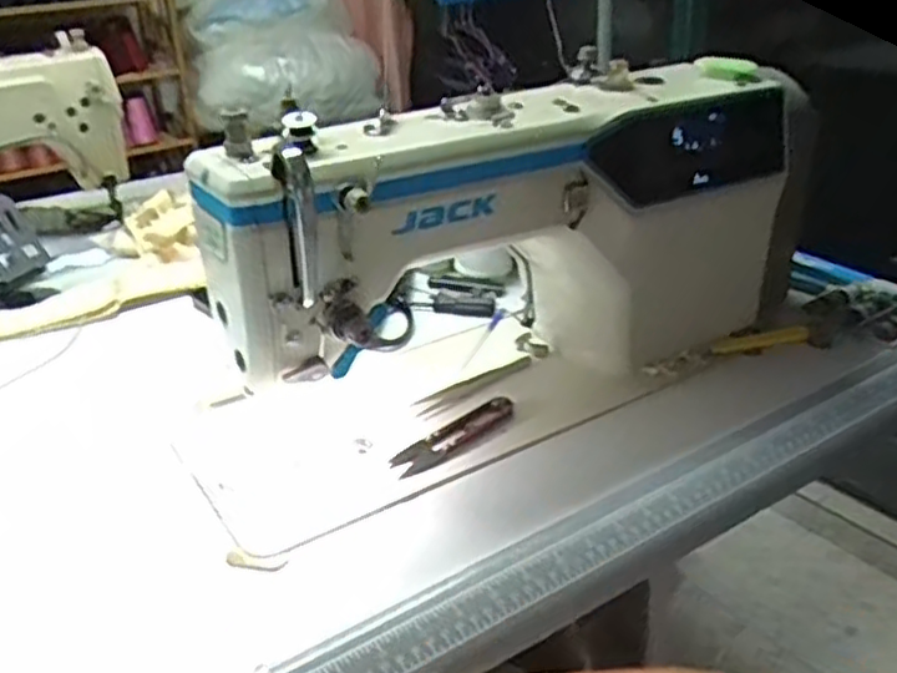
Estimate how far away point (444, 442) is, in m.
0.608
